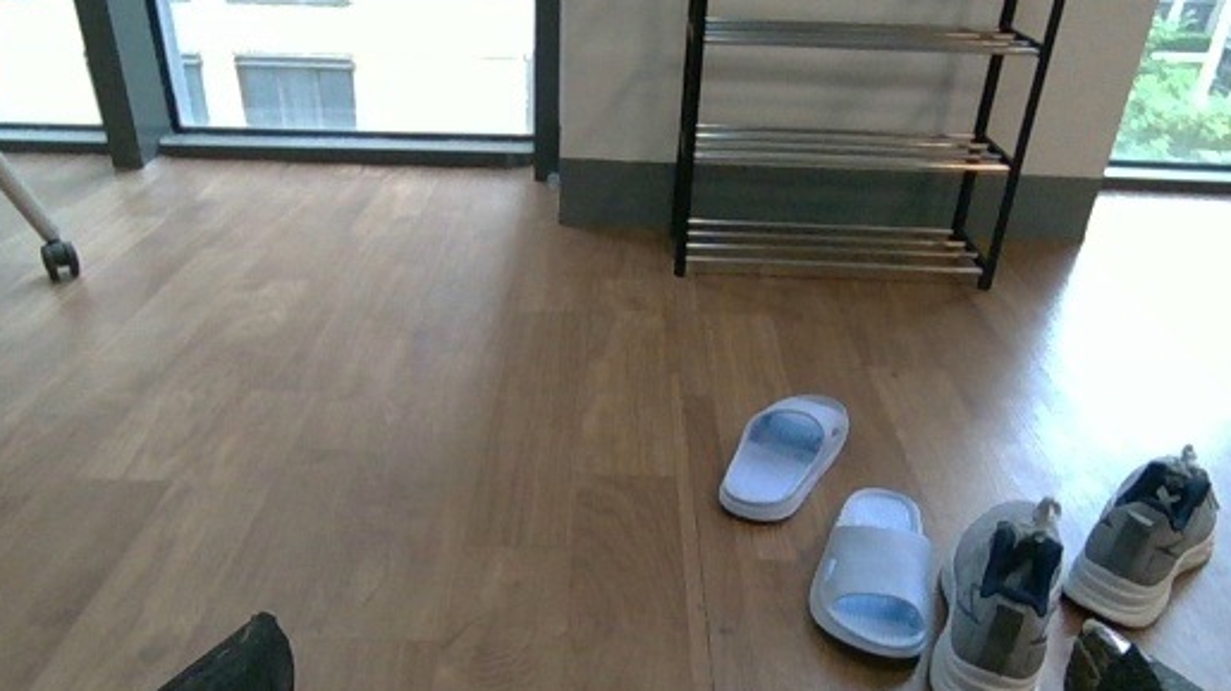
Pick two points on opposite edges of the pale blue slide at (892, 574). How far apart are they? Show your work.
Actual size ~ 9.8 cm
Opposite edges: (821, 561), (933, 583)
Apparent size = sqrt((933 - 821)**2 + (583 - 561)**2) = 114 px
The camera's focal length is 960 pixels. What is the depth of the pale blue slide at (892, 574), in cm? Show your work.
Depth = focal length * actual size / apparent size = 960 * 9.8 / 114 = 82.5 cm
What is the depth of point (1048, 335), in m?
1.313
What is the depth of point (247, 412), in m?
1.118
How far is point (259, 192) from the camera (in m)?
1.828
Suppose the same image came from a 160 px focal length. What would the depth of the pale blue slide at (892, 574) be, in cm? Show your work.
Depth = focal length * actual size / apparent size = 160 * 9.8 / 114 = 13.8 cm
